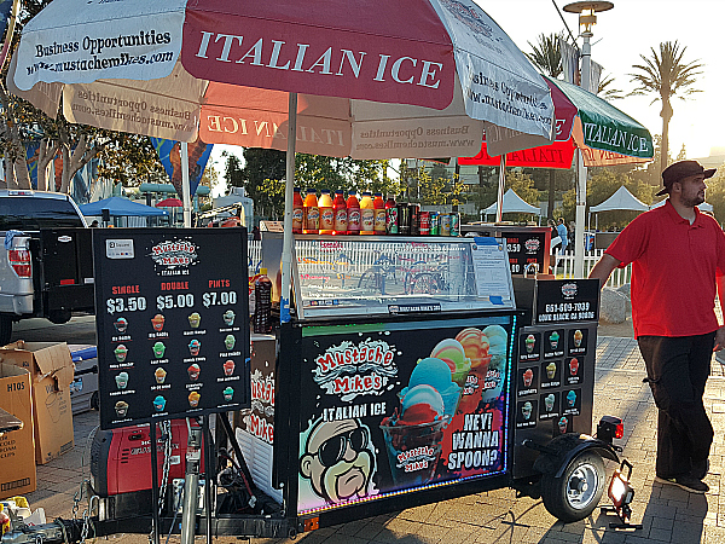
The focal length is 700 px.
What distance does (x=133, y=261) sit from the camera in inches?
125

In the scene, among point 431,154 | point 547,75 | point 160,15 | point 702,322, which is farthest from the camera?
point 547,75

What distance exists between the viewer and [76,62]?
2951 mm

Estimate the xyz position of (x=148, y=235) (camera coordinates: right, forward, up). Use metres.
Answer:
(-0.99, 3.18, 0.17)

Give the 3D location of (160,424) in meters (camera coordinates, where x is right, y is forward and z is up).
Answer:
(-1.07, 3.65, -0.81)

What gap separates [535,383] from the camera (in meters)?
4.31

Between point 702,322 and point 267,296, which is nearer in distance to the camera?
point 267,296

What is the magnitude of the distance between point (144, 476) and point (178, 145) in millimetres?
3023

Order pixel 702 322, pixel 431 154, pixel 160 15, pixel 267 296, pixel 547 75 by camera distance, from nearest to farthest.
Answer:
pixel 160 15 → pixel 267 296 → pixel 702 322 → pixel 431 154 → pixel 547 75

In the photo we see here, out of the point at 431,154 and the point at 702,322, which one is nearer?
the point at 702,322

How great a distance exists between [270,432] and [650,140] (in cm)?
527

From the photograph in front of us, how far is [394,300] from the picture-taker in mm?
3918

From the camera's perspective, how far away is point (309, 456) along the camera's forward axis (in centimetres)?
358

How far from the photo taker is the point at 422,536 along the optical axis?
4049 millimetres

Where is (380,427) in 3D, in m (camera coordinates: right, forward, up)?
(0.09, 3.78, -0.84)

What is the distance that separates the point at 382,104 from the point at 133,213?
20.3 m

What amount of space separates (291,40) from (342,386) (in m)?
1.75

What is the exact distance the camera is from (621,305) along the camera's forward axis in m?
12.7

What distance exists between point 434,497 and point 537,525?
2.49 ft

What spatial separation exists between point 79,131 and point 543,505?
12297 mm

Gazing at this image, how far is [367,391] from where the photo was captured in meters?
3.72

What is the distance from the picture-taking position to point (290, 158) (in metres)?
3.67

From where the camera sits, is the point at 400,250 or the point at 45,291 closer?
the point at 400,250
